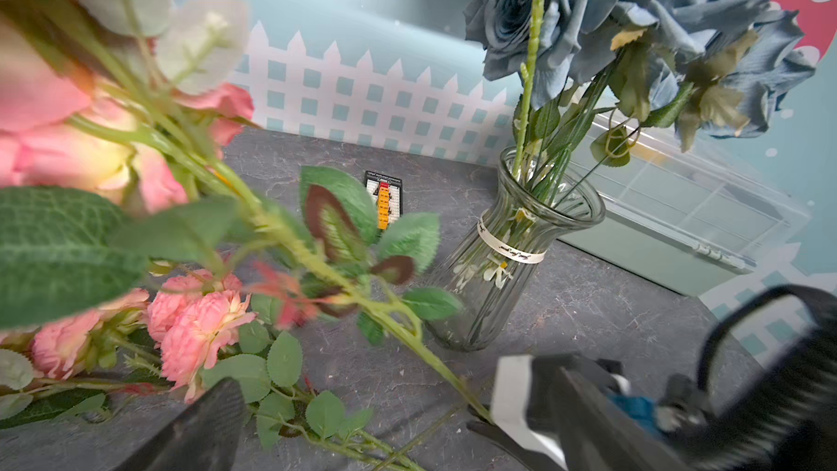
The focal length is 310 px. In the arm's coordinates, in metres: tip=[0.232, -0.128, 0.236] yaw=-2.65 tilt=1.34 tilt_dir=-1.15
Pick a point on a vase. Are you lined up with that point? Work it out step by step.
Vase: at (481, 302)
Where the gripper would land if it went straight down: below the image
Gap right in the image: about 0.132 m
Gap up in the image: about 0.153 m
Image right, in the arm's axes = (cos(yaw), sin(yaw)) = (cos(-2.65), sin(-2.65)) = (-0.882, -0.472)
Image up, in the arm's axes = (-sin(yaw), cos(yaw)) = (0.472, -0.882)
Move = gap right * image right + gap up * image up = 0.132 * (-0.882, -0.472) + 0.153 * (0.472, -0.882) = (-0.044, -0.197) m
Target = tip + move = (0.232, -0.128) + (-0.044, -0.197) = (0.188, -0.325) m
Length of the move = sqrt((-0.044)^2 + (-0.197)^2) = 0.202 m
Lined up (within 0.02 m)? 0.202 >= 0.02, so no
